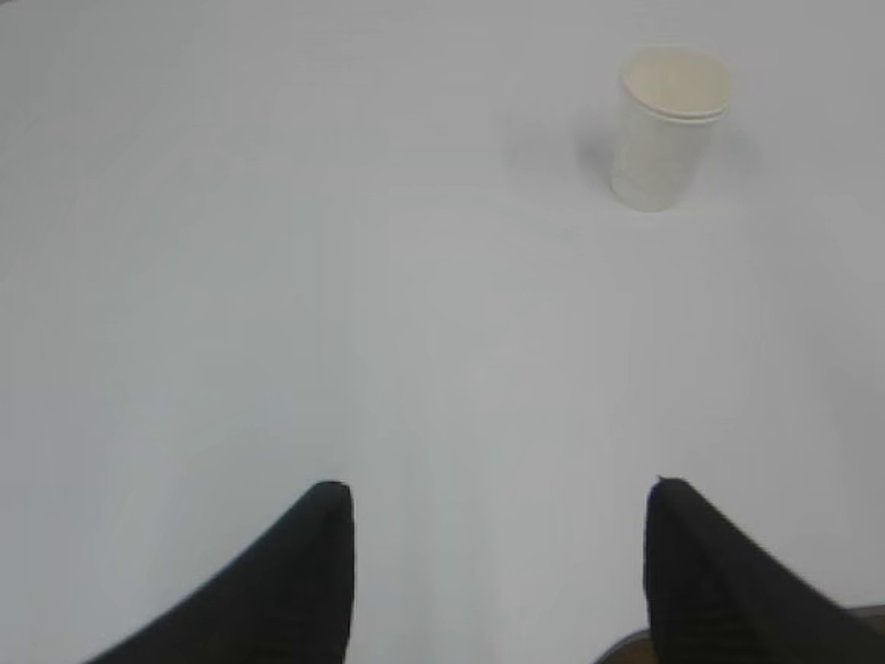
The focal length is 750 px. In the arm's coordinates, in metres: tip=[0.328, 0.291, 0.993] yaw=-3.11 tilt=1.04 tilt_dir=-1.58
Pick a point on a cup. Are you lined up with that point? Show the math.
Cup: pixel (669, 126)
Going straight down, the gripper lands: below the image
Error right in the image: about 0.115 m
Error up in the image: about 0.333 m
Image right, in the arm's axes = (cos(yaw), sin(yaw)) = (cos(-3.11), sin(-3.11)) = (-1.000, -0.032)
Image up, in the arm's axes = (-sin(yaw), cos(yaw)) = (0.032, -1.000)
Move = error right * image right + error up * image up = 0.115 * (-1.000, -0.032) + 0.333 * (0.032, -1.000) = (-0.104, -0.337) m
Target = tip + move = (0.328, 0.291) + (-0.104, -0.337) = (0.224, -0.046) m
Length of the move = sqrt((-0.104)^2 + (-0.337)^2) = 0.353 m
Lined up (within 0.02 m)? 0.353 >= 0.02, so no
